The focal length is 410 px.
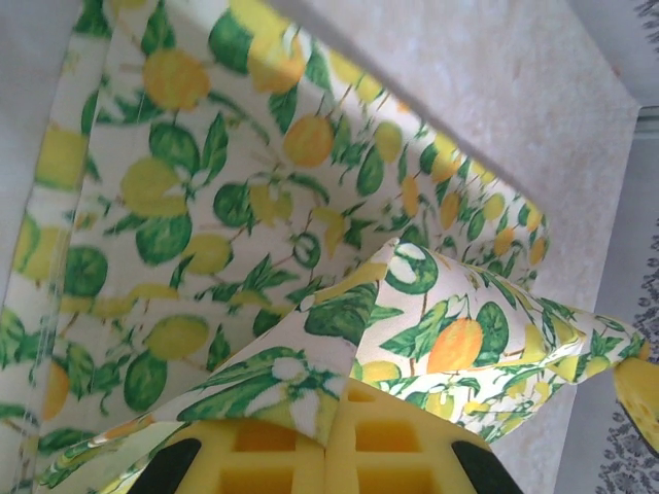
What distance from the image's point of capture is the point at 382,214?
224mm

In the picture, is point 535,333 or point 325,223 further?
point 325,223

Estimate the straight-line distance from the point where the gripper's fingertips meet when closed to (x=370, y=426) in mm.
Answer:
24

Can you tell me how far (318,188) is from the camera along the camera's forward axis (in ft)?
0.657

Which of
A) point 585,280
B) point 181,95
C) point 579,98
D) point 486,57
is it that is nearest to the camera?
point 181,95

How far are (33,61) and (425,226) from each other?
0.201m

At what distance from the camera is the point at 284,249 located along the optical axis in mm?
197

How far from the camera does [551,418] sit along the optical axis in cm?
52.7

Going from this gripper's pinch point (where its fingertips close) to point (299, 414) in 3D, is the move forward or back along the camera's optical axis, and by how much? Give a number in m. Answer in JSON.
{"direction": "back", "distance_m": 0.022}

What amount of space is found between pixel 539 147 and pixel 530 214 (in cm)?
8.4

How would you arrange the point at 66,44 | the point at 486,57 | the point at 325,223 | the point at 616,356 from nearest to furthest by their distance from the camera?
the point at 66,44, the point at 325,223, the point at 616,356, the point at 486,57

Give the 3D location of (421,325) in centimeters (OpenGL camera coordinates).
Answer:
(3.2, -2.4, -13.0)

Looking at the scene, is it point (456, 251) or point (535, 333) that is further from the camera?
point (456, 251)

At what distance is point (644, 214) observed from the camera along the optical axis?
1.950 ft

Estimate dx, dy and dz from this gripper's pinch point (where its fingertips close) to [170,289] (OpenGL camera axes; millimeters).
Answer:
(-62, 18, -69)

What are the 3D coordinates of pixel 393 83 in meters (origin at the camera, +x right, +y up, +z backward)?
(0.040, 0.094, -0.228)

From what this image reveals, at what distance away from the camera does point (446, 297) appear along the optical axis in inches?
5.36

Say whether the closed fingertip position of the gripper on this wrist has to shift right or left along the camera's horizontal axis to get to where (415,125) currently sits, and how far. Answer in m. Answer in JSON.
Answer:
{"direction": "right", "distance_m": 0.047}

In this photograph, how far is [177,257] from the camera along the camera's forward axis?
0.163m

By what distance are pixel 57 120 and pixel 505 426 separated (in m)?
0.322

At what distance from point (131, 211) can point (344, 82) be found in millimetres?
105

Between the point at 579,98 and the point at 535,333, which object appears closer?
the point at 535,333

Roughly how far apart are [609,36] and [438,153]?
1.098 ft

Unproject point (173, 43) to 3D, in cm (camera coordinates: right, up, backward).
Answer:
(-5.4, 7.6, -14.7)

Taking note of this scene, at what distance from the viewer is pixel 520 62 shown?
12.49 inches

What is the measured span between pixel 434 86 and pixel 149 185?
0.185 meters

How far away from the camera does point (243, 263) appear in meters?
0.183
